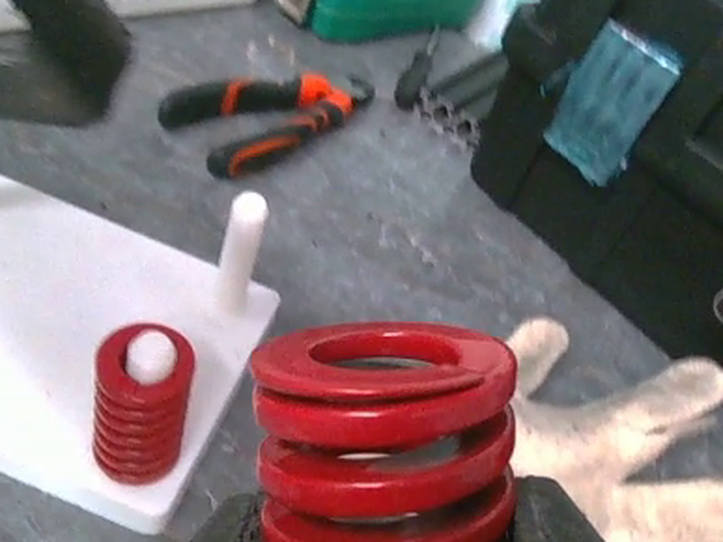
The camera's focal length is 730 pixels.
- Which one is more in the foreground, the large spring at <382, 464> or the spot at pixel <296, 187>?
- The large spring at <382, 464>, it seems.
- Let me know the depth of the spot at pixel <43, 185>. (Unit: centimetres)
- Maybe 35.1 cm.
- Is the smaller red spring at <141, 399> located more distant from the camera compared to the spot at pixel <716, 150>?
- No
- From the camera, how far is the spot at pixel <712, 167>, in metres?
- About 0.335 m from the camera.
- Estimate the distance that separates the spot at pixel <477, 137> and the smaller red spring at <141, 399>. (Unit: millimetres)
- roughly 330 mm
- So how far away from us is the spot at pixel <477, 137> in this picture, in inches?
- 19.1 in from the camera.
